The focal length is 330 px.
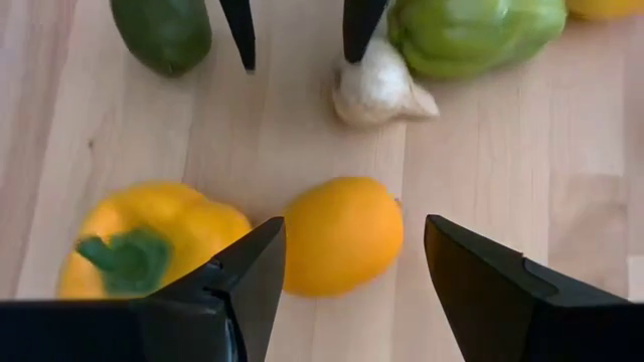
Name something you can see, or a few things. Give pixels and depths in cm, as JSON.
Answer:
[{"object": "green pepper", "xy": [473, 31], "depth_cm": 16.9}, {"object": "avocado", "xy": [162, 35], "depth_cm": 18.1}, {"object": "white garlic bulb", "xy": [377, 84], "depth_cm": 17.5}, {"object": "lemon", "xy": [342, 233], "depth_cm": 15.1}]

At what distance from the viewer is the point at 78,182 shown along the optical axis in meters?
0.21

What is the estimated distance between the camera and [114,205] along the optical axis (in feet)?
0.46

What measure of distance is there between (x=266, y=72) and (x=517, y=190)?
0.18 m

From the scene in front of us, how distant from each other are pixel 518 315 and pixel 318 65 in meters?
0.19

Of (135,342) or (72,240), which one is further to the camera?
(72,240)

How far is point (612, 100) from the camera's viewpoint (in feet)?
0.71

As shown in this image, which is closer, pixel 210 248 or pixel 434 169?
pixel 210 248

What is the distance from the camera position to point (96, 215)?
14.1 centimetres

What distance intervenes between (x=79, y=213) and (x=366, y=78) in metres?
0.20

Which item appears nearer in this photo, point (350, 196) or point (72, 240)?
point (350, 196)

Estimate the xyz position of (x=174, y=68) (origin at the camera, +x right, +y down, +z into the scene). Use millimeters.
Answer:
(-89, -68, 195)

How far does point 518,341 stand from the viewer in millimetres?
62

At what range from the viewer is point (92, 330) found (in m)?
0.04

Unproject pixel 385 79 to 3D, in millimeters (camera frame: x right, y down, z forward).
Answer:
(34, -55, 176)

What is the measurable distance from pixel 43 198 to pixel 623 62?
0.40 meters

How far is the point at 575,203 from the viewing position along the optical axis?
207 millimetres

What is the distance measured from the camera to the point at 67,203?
211 mm
